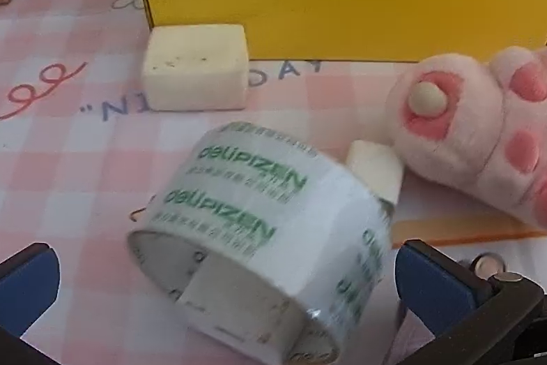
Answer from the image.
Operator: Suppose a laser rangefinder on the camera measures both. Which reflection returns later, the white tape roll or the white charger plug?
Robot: the white charger plug
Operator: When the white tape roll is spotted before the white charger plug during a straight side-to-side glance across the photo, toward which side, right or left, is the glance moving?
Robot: right
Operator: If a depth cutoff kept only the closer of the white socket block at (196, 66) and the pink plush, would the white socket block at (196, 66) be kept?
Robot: no
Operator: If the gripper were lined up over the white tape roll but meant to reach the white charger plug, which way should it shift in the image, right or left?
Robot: right
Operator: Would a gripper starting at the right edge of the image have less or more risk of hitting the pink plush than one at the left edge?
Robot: more
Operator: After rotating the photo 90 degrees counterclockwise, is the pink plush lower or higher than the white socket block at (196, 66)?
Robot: higher
